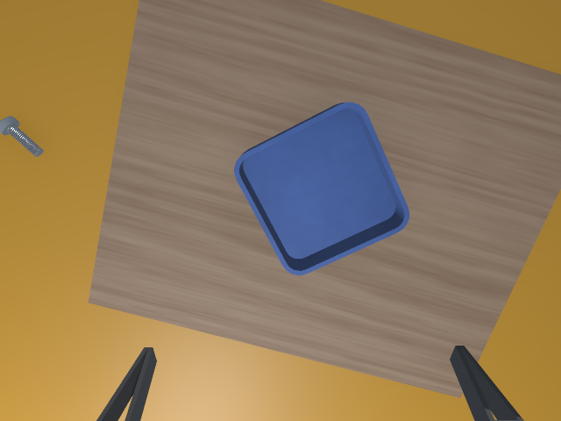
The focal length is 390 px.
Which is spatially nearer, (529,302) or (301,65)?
(301,65)

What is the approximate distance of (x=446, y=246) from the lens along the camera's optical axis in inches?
12.81

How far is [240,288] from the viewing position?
339 mm

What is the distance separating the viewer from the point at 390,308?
34.1 centimetres

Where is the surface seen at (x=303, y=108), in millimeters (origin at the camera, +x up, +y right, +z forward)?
(79, 18, 299)

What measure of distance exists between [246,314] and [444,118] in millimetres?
231

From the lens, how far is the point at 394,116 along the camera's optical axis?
0.299 metres

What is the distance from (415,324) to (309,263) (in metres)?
0.118

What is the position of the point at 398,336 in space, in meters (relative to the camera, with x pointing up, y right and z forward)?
(-0.113, 0.106, 0.348)

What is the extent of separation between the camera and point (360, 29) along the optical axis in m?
0.284

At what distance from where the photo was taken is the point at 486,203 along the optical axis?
1.035ft

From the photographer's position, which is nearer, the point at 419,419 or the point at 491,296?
the point at 491,296

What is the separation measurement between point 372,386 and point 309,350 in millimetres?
72

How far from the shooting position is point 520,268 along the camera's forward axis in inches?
12.97

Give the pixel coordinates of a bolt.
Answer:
(19, 135)

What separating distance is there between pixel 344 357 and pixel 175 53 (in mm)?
293

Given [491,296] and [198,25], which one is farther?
[491,296]

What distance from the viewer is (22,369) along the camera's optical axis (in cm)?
36.5

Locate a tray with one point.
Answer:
[323,189]
